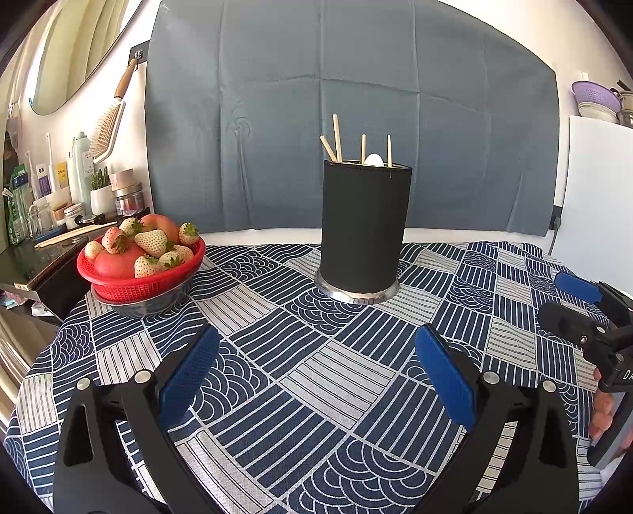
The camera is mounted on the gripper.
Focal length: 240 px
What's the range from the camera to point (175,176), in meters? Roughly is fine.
0.43
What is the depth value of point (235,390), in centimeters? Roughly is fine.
17
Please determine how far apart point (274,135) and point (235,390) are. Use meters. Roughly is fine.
0.42
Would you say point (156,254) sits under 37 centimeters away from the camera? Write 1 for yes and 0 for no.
1
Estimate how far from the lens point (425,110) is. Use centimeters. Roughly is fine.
40
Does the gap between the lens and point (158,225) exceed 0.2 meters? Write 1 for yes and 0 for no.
1
